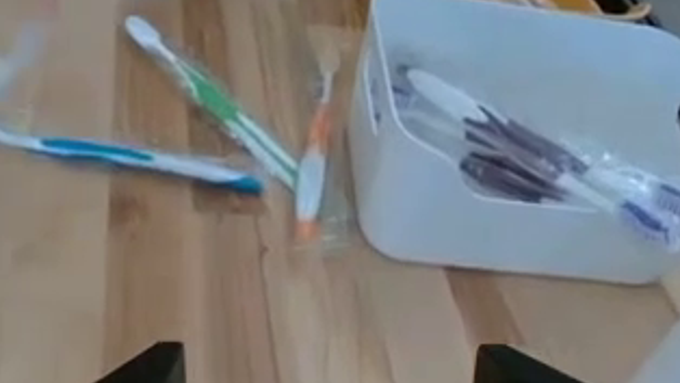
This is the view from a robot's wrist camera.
Say which is nearer to the lens: the spot at x=55, y=308 or the spot at x=516, y=336.

The spot at x=55, y=308.

the depth at the spot at x=425, y=176? I need it in metres.

About 0.329 metres.

What is the distance between the camera and the spot at x=455, y=288? I need it in metres.

About 0.372 metres.

